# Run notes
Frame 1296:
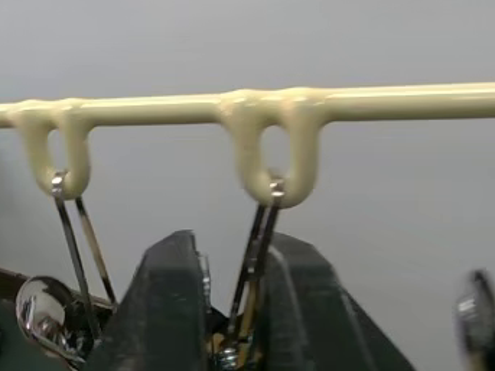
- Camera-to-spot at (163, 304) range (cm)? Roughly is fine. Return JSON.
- {"estimate_cm": 7}
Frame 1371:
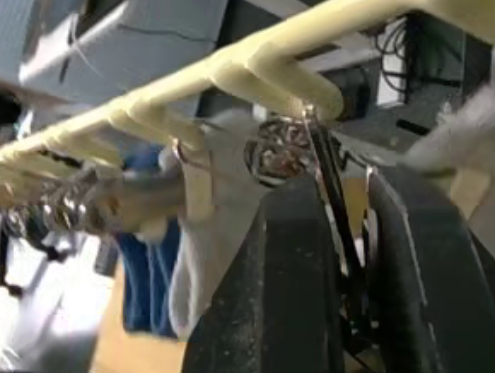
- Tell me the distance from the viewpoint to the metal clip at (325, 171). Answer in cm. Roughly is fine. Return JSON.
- {"estimate_cm": 10}
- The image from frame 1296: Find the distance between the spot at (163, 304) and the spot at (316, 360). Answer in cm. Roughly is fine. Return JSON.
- {"estimate_cm": 2}
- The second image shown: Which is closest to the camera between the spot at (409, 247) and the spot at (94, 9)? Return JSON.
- {"estimate": "spot at (409, 247)"}
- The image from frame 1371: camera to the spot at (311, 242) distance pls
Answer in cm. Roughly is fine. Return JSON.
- {"estimate_cm": 8}
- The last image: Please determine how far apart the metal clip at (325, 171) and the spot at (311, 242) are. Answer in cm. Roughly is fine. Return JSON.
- {"estimate_cm": 2}
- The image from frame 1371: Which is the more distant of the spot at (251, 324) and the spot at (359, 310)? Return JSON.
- {"estimate": "spot at (359, 310)"}
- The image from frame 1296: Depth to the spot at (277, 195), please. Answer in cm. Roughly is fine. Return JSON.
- {"estimate_cm": 12}
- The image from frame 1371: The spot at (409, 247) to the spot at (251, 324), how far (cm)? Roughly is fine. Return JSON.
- {"estimate_cm": 2}
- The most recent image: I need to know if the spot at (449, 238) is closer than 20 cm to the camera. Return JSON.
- {"estimate": true}
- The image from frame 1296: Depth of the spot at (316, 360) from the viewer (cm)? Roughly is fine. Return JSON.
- {"estimate_cm": 7}
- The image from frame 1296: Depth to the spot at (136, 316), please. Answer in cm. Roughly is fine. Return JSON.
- {"estimate_cm": 7}
